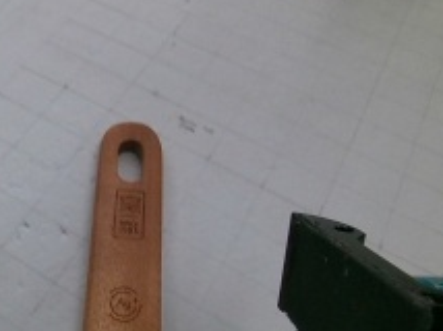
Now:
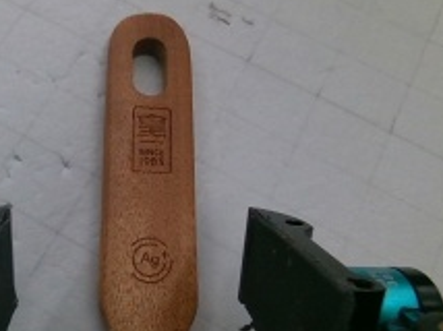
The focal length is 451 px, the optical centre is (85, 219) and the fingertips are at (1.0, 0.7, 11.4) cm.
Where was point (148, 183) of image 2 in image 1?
[124, 246]
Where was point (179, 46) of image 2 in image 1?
[153, 146]
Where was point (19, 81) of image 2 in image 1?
[32, 168]
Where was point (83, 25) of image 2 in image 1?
[82, 129]
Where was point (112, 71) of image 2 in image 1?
[102, 162]
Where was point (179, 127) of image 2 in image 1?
[151, 205]
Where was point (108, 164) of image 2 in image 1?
[95, 231]
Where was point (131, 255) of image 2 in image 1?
[109, 299]
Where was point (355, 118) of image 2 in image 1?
[291, 205]
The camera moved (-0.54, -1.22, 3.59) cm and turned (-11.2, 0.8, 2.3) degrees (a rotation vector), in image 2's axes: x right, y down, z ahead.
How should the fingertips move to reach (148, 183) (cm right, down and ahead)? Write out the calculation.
Same point in image 1: (124, 246)
Lens distortion: small
With the camera's turn undone = (124, 246) rotated by (11.2, -0.8, -2.3) degrees = (117, 156)
Disparity in x = 117 - 148 = -31 px
Pixels from centre = 117 - 85 = 32 px
Depth = (focal length * move right - pixels from centre * move ahead) / disparity = (451 * (-0.54) - 32 * 3.59) / (-31) = (-243.54 - 114.88) / (-31) = -358.42 / (-31) = 11.6 cm
Right of the camera = (x - centre x) * depth / focal length = (148 - 85) * 11.6 / 451 = 1.6 cm
Down from the camera = (y - centre y) * depth / focal length = (183 - 219) * 11.6 / 451 = -0.9 cm
From the fingertips = (right, down, depth) - fingertips = (1.6, -0.9, 11.6) - (1.0, 0.7, 11.4) = (0.6, -1.6, 0.2) cm
Between the fingers? maybe
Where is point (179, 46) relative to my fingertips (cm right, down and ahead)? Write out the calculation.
Same point in image 1: (153, 146)
Lens distortion: small
With the camera's turn undone = (153, 146) rotated by (11.2, -0.8, -2.3) degrees = (145, 49)
Disparity in x = 145 - 179 = -34 px
Pixels from centre = 145 - 85 = 60 px
Depth = (focal length * move right - pixels from centre * move ahead) / disparity = (451 * (-0.54) - 60 * 3.59) / (-34) = (-243.54 - 215.4) / (-34) = -458.94 / (-34) = 13.5 cm
Right of the camera = (x - centre x) * depth / focal length = (179 - 85) * 13.5 / 451 = 2.8 cm
Down from the camera = (y - centre y) * depth / focal length = (46 - 219) * 13.5 / 451 = -5.2 cm
From the fingertips = (right, down, depth) - fingertips = (2.8, -5.2, 13.5) - (1.0, 0.7, 11.4) = (1.8, -5.9, 2.1) cm
Between the fingers? no
